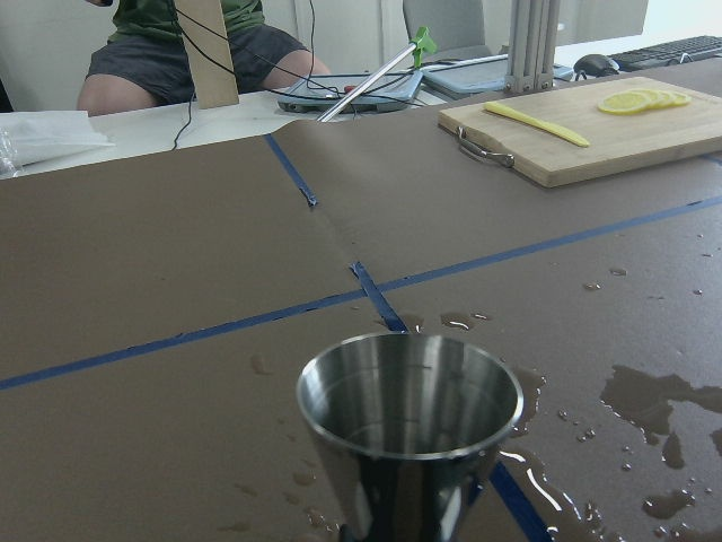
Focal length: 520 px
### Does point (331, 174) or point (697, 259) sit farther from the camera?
point (331, 174)

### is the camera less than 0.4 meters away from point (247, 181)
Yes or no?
no

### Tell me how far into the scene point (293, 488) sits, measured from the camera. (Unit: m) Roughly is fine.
0.25 meters

